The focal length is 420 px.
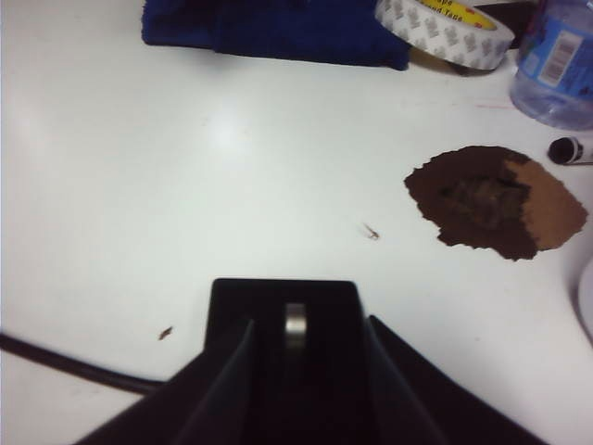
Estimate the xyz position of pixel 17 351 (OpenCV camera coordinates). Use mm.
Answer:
(-79, 36, 117)

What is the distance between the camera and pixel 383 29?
279 millimetres

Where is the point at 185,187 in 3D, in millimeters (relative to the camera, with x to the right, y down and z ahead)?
(-46, -13, 169)

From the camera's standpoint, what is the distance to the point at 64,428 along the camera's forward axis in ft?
0.353

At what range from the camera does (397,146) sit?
202 mm

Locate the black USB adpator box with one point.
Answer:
[283,307]

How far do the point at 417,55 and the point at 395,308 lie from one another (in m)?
0.193

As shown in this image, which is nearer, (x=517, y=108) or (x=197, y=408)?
(x=197, y=408)

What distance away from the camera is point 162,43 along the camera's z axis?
25.7cm

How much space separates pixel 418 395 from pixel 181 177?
133mm

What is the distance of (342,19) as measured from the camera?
0.292 metres

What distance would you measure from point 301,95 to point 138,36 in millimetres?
115

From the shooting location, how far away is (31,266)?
138 mm

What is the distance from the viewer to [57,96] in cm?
21.0

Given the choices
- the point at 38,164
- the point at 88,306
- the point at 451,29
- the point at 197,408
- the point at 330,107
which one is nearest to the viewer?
the point at 197,408

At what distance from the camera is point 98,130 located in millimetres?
191

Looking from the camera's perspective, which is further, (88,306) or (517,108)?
(517,108)

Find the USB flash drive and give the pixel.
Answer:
[295, 326]

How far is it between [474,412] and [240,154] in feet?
0.483
